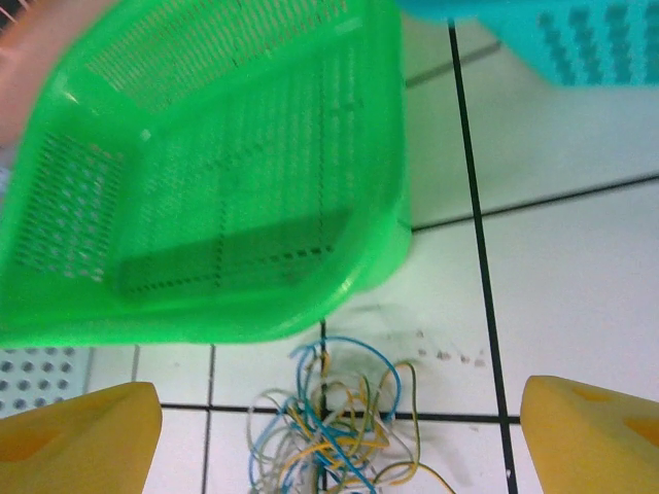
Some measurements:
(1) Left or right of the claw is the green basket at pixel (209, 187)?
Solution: I'm going with left.
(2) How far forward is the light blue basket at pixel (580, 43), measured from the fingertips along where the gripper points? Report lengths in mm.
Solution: 104 mm from the fingertips.
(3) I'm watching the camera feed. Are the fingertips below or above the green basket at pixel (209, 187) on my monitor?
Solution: The fingertips appear below the green basket at pixel (209, 187) in the photo.
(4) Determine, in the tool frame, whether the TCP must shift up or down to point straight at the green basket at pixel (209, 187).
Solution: You'd move down.
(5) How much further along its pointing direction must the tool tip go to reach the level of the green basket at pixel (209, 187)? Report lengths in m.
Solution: 0.267 m from the fingertips.
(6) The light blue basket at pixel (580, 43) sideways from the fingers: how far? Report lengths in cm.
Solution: 9.3 cm to the right, approximately.
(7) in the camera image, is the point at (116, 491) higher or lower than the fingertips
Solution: The point at (116, 491) is lower in the camera image.
